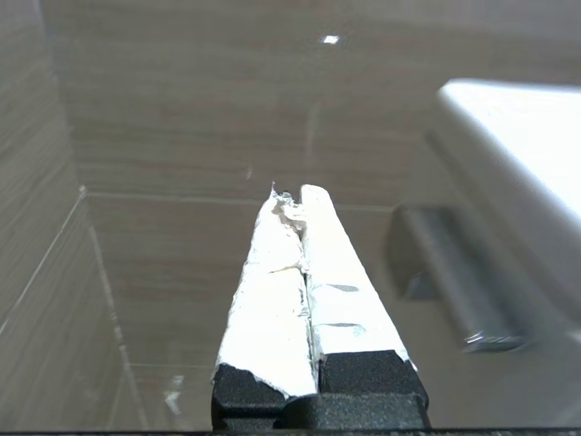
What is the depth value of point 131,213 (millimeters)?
398
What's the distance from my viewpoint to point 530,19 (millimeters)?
344
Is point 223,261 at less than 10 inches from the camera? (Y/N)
N.
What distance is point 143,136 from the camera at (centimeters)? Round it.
35
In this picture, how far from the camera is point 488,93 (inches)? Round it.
10
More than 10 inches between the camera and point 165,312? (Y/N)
Y.
